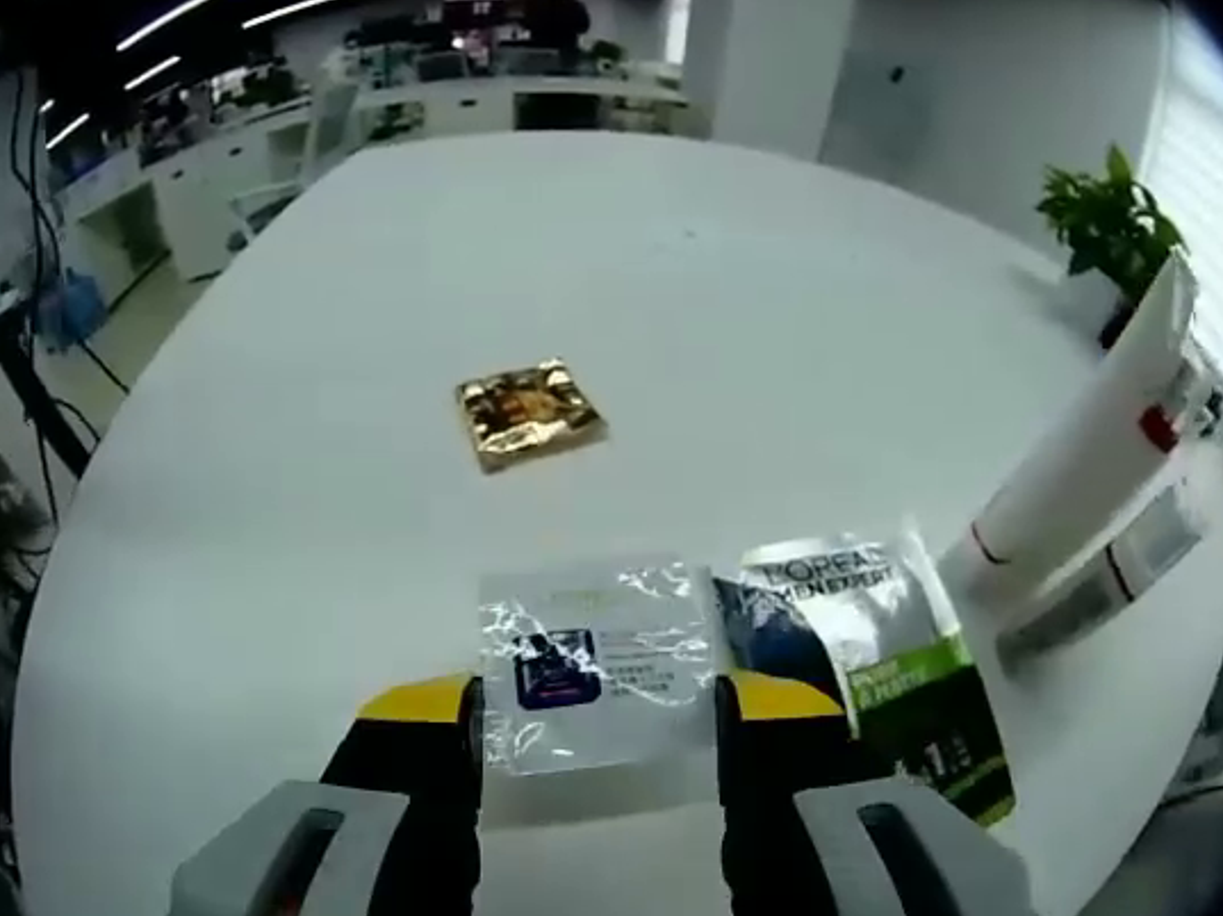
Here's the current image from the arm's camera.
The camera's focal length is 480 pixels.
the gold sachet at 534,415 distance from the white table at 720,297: 18.8 centimeters
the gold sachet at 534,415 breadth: 6.3 centimeters
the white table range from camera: 33.4 centimeters
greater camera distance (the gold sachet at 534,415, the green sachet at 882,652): The gold sachet
